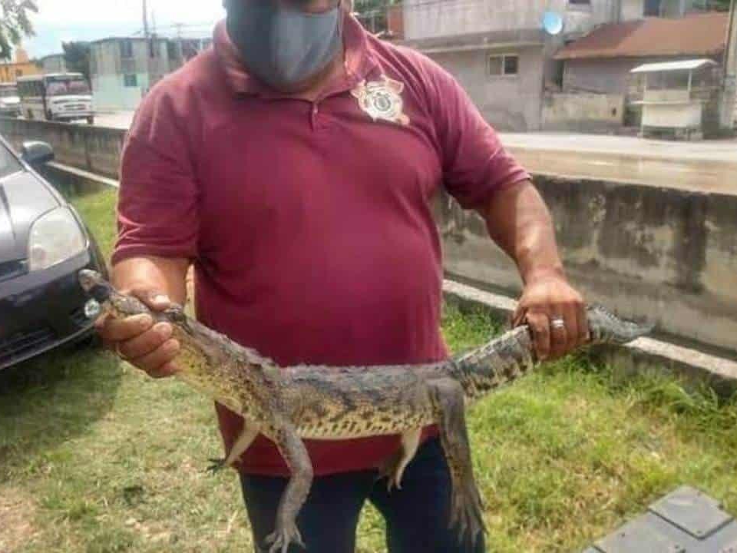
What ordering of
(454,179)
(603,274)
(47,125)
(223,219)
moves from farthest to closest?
1. (47,125)
2. (603,274)
3. (454,179)
4. (223,219)

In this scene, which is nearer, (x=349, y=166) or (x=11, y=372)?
(x=349, y=166)

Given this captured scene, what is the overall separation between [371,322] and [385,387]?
16 cm

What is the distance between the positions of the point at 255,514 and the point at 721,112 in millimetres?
19743

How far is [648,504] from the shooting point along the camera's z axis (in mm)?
2977

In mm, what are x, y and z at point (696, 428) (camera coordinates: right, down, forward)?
(1590, 739, 3514)

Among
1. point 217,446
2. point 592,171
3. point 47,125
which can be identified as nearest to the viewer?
point 217,446

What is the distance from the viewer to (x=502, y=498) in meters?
3.05

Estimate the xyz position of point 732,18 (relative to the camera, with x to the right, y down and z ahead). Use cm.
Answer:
(926, -655, 1845)

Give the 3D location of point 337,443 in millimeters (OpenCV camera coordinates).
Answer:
(-80, 429, 1842)

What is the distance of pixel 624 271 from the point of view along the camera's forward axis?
5543 mm

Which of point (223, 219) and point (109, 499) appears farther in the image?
point (109, 499)

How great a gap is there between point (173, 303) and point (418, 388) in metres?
0.64

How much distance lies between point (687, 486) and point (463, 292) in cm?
250

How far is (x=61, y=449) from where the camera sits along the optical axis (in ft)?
11.6

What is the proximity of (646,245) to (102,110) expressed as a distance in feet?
154

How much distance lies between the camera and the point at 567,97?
2241 cm

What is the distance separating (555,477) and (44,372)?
3.03m

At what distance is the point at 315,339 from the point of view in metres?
1.75

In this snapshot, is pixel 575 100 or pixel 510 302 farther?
pixel 575 100

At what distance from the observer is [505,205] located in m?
1.93

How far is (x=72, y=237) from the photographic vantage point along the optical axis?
411cm

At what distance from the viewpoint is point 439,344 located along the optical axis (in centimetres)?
201
